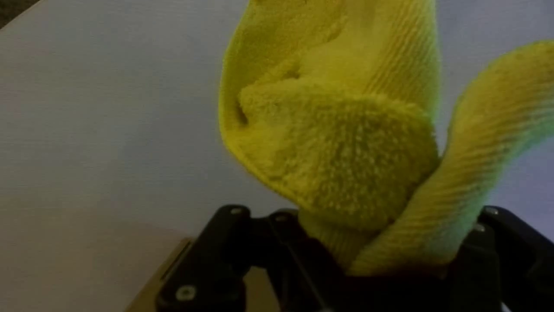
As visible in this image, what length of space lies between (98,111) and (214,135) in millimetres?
136

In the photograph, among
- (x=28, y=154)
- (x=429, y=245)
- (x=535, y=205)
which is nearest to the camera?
(x=429, y=245)

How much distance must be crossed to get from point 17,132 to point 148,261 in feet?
0.712

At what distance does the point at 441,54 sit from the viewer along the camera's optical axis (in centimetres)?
31.1

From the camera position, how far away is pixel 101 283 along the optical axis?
414 mm

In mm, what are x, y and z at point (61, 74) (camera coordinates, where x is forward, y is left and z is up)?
(354, 242, 93)

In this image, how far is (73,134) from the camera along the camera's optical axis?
369 millimetres

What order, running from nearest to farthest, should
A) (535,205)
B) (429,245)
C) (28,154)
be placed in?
1. (429,245)
2. (535,205)
3. (28,154)

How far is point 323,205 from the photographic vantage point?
0.096 metres

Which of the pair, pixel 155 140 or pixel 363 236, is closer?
pixel 363 236

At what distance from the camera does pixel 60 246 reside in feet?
1.331

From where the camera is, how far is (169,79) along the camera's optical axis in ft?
1.127

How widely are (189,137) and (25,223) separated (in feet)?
0.818

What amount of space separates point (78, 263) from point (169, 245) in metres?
0.129

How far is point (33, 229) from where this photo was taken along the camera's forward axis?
0.403 metres

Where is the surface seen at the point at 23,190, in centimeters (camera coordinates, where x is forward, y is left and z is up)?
(39.2, 31.4, -4.0)

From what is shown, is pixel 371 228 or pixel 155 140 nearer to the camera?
pixel 371 228

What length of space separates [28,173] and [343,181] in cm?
43.6

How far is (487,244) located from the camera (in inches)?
4.07

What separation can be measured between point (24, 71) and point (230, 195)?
0.270 metres

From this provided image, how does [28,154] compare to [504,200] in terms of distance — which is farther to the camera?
[28,154]

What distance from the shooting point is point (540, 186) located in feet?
1.092

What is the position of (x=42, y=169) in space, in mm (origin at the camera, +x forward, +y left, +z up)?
(383, 284, -14)
